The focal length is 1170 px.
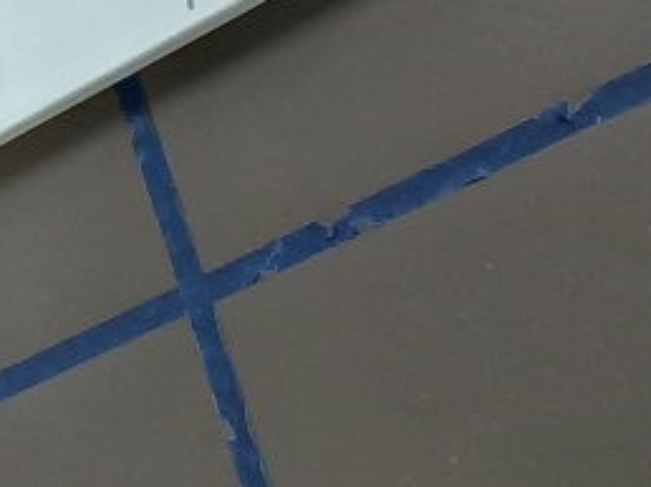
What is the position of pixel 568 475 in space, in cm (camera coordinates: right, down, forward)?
(6.8, 6.4, 31.9)

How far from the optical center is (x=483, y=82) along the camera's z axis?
1.125 feet

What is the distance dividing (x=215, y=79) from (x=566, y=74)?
0.116 metres

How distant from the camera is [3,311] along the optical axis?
40.7 centimetres

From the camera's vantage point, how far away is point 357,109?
1.179 feet

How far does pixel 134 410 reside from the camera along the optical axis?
14.97 inches

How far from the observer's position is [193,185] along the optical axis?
38.1 centimetres

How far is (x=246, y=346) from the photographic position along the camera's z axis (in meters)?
0.366

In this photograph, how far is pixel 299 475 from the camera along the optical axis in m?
0.353

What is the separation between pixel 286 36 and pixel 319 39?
0.012 metres

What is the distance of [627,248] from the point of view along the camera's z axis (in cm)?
31.9

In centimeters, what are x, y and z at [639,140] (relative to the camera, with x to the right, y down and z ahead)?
(8.8, -2.9, 32.1)

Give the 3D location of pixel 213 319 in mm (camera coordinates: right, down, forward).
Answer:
(-35, 24, 372)

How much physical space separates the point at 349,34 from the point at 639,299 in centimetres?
12.2

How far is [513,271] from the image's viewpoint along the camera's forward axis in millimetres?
332

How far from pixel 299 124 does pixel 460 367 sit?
3.64 inches

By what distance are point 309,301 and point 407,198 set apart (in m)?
0.044

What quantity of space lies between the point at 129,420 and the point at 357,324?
85 mm
